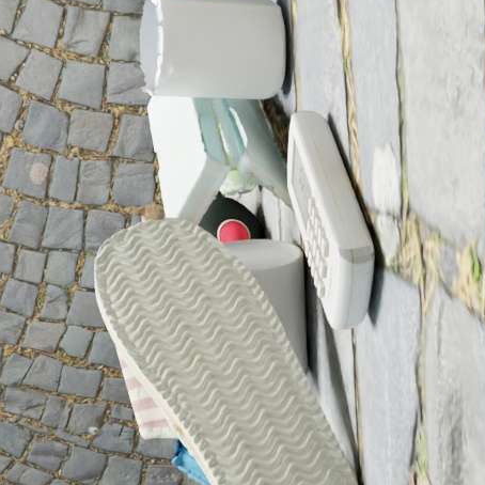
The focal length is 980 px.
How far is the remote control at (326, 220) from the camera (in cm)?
57.1
